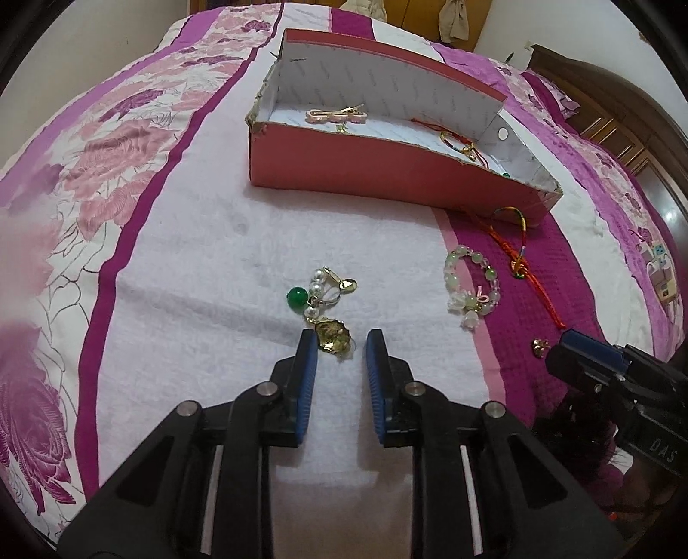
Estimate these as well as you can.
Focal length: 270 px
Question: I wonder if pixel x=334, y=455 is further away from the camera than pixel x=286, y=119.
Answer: No.

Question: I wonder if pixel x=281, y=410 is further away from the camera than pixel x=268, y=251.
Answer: No.

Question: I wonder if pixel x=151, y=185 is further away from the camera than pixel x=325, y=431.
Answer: Yes.

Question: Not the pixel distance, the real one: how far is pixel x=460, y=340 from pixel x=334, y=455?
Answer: 85 mm.

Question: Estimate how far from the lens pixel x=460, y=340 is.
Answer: 126 mm.

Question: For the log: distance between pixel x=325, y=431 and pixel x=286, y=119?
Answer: 244 mm.

